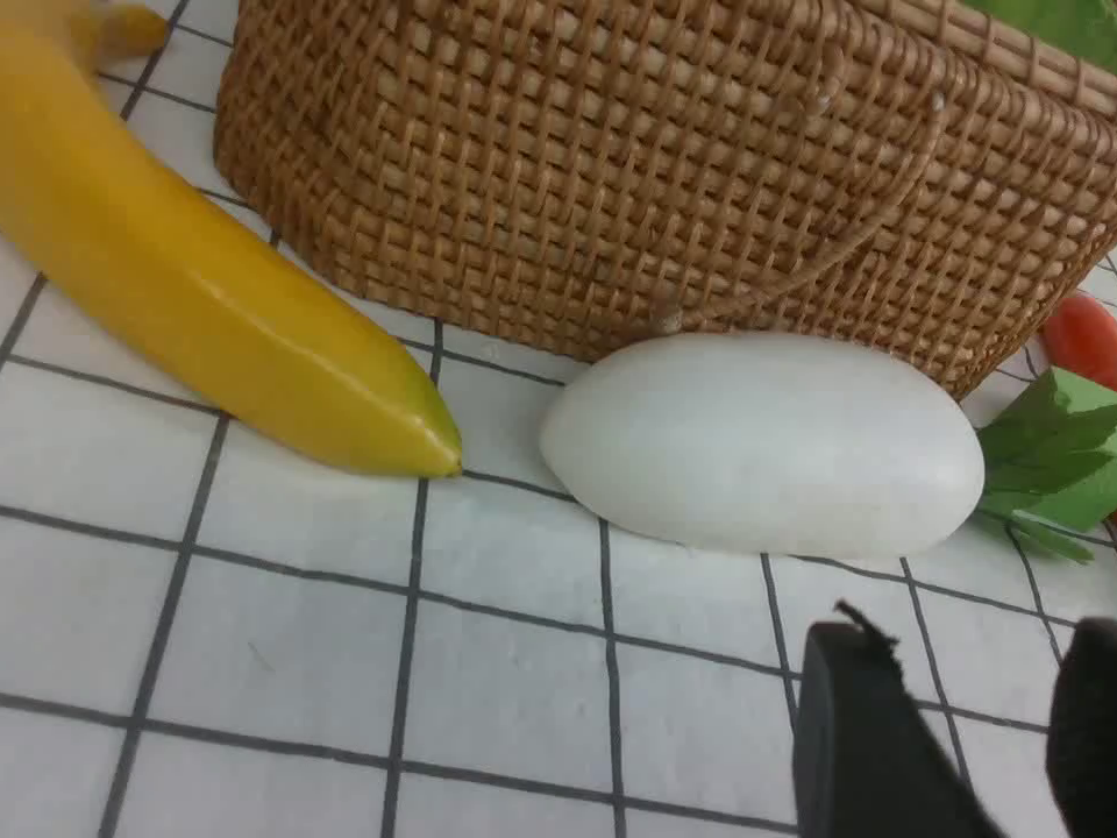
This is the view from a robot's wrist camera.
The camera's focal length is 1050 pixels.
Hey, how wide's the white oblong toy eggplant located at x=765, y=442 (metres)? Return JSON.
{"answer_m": 0.058}
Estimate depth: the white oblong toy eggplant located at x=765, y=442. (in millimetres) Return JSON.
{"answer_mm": 263}
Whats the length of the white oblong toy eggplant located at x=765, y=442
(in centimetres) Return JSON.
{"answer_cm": 12.0}
